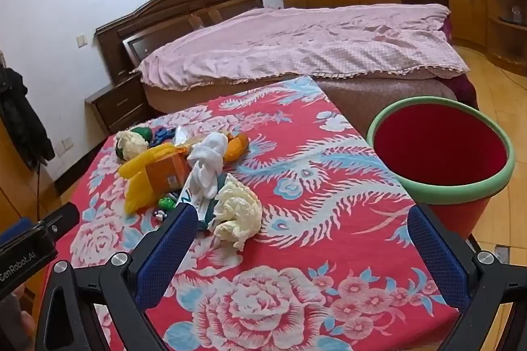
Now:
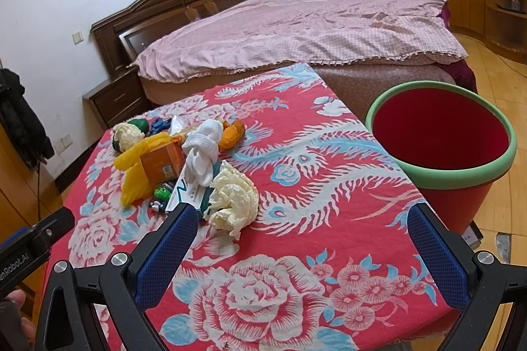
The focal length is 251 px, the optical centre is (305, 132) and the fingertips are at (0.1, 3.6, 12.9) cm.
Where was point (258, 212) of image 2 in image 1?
[261, 224]
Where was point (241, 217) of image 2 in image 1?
[245, 230]
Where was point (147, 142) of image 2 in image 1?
[152, 152]
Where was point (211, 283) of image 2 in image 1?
[215, 292]
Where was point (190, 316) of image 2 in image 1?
[194, 324]
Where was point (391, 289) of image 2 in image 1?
[390, 300]
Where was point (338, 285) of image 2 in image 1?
[339, 296]
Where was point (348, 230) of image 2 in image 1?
[348, 243]
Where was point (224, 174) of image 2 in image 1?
[229, 187]
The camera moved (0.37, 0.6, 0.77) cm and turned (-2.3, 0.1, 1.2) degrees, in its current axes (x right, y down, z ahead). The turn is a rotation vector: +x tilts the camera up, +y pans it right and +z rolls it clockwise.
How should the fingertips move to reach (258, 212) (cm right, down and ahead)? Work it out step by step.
Same point in image 1: (261, 224)
Lens distortion: small
With the camera's turn undone = (261, 224) rotated by (2.3, -0.1, -1.2) degrees = (263, 214)
Disparity in x = 263 - 258 = 5 px, too small to triangulate
Depth ≈ 24.4 cm
Right of the camera ≈ -4.8 cm
Down from the camera ≈ 8.1 cm
Offset = (right, down, depth) - fingertips = (-4.8, 8.1, 24.4) - (0.1, 3.6, 12.9) = (-4.9, 4.5, 11.5) cm
Between the fingers? no
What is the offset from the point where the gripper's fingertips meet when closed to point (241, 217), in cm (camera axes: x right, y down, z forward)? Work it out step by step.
Same point in image 1: (245, 230)
Lens distortion: small
With the camera's turn undone = (245, 230) rotated by (2.3, -0.1, -1.2) degrees = (247, 220)
Disparity in x = 247 - 241 = 6 px, too small to triangulate
Depth ≈ 20.9 cm
Right of the camera ≈ -5.7 cm
Down from the camera ≈ 7.6 cm
Offset = (right, down, depth) - fingertips = (-5.7, 7.6, 20.9) - (0.1, 3.6, 12.9) = (-5.8, 4.0, 8.0) cm
Between the fingers? no
